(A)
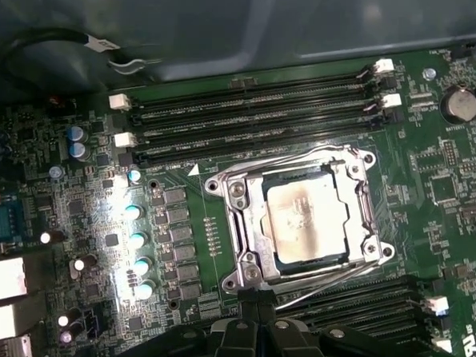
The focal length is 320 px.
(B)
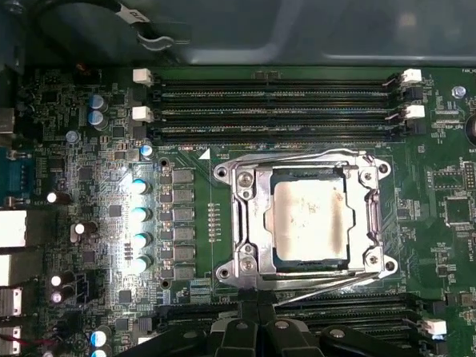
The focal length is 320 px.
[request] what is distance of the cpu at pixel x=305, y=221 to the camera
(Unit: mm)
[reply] 173 mm.
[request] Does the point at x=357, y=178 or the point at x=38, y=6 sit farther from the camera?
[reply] The point at x=357, y=178, by depth.
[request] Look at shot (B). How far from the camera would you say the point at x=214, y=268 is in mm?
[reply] I'd say 175 mm.
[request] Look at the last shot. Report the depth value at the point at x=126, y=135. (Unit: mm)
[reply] Around 180 mm.
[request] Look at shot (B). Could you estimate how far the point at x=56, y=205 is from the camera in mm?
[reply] 172 mm, roughly.
